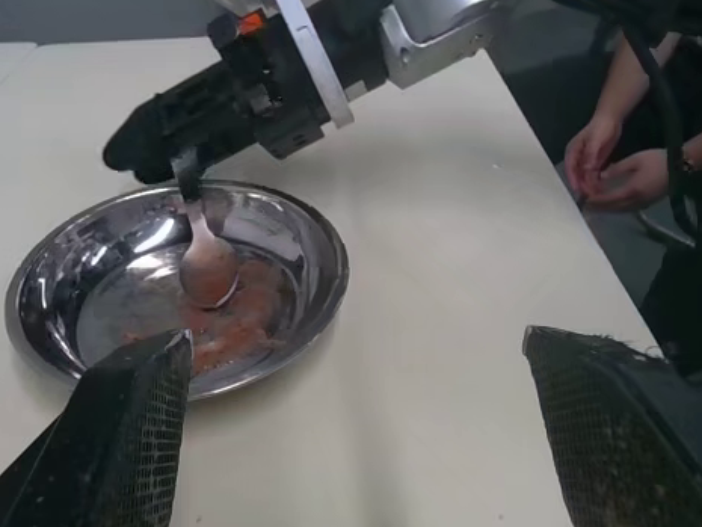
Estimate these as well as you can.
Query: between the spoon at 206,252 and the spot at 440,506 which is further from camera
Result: The spoon at 206,252.
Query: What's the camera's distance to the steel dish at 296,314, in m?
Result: 0.242 metres.
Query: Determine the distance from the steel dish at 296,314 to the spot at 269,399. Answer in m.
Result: 0.038 metres.
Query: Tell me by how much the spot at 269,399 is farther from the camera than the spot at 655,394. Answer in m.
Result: 0.150 metres.
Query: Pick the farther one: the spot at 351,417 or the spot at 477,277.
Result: The spot at 477,277.
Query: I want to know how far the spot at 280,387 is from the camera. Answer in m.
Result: 0.225 metres.
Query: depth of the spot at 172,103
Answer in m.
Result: 0.272 metres.
